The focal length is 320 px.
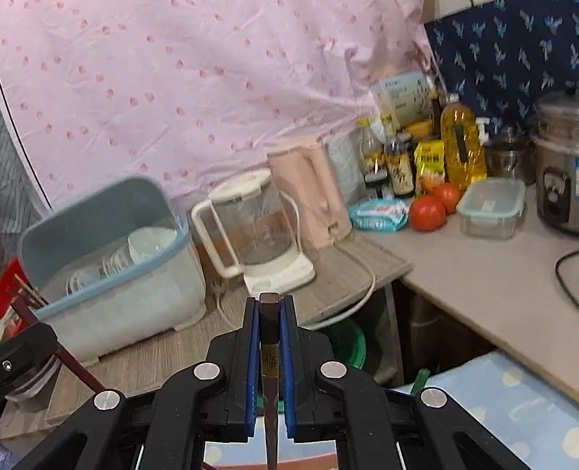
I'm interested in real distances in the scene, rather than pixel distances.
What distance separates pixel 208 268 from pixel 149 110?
0.410 metres

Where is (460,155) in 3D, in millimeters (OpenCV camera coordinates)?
(429, -194, 710)

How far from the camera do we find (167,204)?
2.055 feet

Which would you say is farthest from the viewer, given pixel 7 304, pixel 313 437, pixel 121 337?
pixel 7 304

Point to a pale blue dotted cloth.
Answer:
(529, 426)

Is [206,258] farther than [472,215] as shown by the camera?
Yes

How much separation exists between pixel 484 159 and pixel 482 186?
16.6 cm

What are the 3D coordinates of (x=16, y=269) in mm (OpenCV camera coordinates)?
(-803, 107, 699)

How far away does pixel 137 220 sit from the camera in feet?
2.348

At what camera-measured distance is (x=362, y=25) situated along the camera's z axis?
2.687 feet

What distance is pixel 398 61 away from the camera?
0.924 metres

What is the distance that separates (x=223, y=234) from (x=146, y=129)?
339 mm

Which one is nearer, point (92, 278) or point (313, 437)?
point (313, 437)

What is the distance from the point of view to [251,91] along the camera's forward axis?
77.2cm

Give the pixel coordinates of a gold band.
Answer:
(270, 347)

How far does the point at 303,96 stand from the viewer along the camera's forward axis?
0.826 metres

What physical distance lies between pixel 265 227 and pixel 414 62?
0.814 metres

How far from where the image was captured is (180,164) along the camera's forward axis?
76.2cm

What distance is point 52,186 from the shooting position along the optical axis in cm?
65.5
